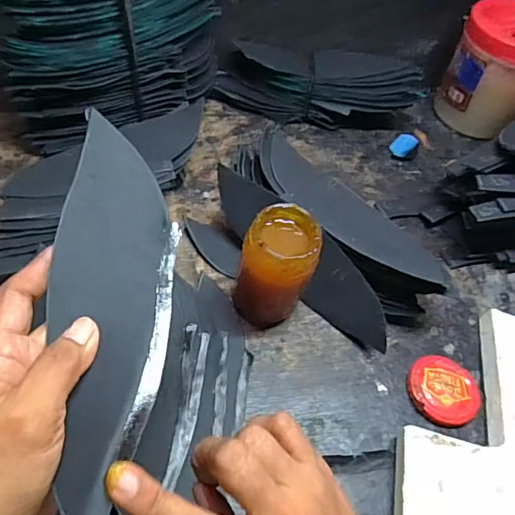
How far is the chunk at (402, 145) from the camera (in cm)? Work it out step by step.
Edge pixels: (389, 146), (418, 146)
True size ≈ 3.7 cm
Apparent size = 418 − 389 = 29 px
Focal length ≈ 490 px
Distance = focal length × true size ÷ apparent size = 490 × 3.7 ÷ 29 = 62.5 cm
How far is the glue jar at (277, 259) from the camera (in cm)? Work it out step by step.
Edge pixels: (302, 208), (246, 321)
True size ≈ 10.6 cm
Apparent size = √((302 − 246)² + (321 − 208)²) = 126 px
Distance = focal length × true size ÷ apparent size = 490 × 10.6 ÷ 126 = 41.2 cm
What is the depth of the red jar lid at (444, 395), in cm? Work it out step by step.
Edge pixels: (407, 391), (480, 391)
True size ≈ 6.2 cm
Apparent size = 480 − 407 = 73 px
Distance = focal length × true size ÷ apparent size = 490 × 6.2 ÷ 73 = 41.6 cm
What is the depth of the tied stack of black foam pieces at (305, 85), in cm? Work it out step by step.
Edge pixels: (216, 76), (422, 96)
True size ≈ 26.0 cm
Apparent size = √((422 − 216)² + (96 − 76)²) = 207 px
Distance = focal length × true size ÷ apparent size = 490 × 26.0 ÷ 207 = 61.5 cm
